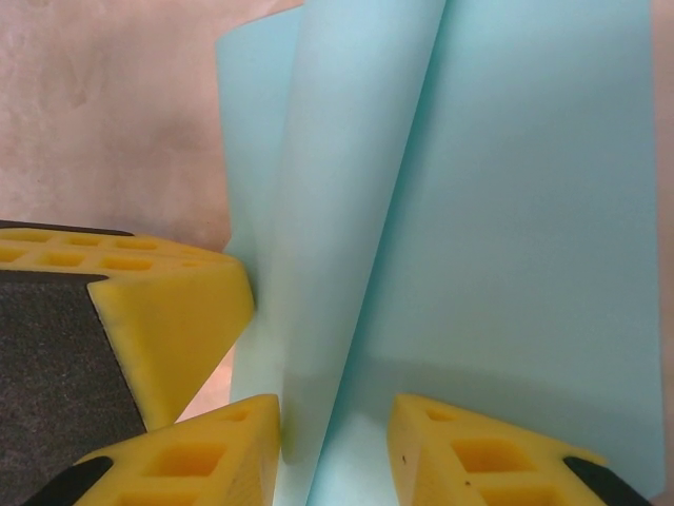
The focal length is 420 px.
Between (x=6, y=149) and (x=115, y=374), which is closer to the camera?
(x=115, y=374)

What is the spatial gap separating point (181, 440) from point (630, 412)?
2.94 inches

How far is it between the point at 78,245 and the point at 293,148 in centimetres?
5.6

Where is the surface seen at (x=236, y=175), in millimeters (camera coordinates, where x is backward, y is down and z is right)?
(-108, -21, -26)

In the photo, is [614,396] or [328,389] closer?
[614,396]

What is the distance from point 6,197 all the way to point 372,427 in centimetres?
19.3

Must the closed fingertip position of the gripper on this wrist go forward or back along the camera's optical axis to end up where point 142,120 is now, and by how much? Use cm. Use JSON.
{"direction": "forward", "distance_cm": 3.3}

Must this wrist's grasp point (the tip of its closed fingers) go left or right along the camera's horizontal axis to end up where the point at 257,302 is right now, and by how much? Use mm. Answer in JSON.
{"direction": "left", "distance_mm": 21}

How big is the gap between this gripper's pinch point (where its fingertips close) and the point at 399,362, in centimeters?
1.9

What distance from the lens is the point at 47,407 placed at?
65 millimetres

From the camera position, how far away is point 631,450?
6.7 cm

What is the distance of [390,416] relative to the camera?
90 mm

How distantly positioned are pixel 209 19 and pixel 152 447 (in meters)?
0.102

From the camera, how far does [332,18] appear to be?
0.076 metres

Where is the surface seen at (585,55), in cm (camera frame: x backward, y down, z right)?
(-6.5, -3.2, 3.9)

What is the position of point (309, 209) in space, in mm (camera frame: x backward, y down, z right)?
(-84, -10, -6)

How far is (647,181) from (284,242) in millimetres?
66

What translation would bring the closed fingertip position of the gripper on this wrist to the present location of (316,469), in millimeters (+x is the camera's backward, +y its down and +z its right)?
(-9, 17, -6)

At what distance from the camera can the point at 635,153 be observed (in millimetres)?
63

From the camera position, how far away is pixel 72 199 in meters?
0.154

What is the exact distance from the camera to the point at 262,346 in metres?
0.104

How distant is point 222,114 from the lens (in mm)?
108

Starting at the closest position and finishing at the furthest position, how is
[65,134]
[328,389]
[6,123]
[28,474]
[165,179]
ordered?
[28,474]
[328,389]
[165,179]
[65,134]
[6,123]

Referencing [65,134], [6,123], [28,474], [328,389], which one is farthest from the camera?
[6,123]

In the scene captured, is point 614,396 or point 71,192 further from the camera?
point 71,192

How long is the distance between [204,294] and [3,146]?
0.160 m

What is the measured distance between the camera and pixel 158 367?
0.078 m
